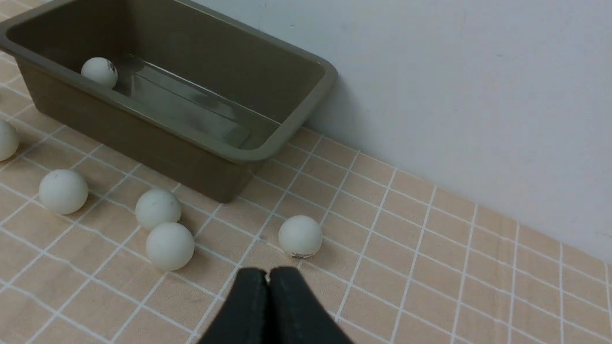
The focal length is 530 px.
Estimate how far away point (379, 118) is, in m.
0.613
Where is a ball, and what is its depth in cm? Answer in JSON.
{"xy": [171, 237], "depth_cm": 42.8}
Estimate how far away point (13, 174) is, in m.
0.495
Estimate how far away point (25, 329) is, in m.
0.384
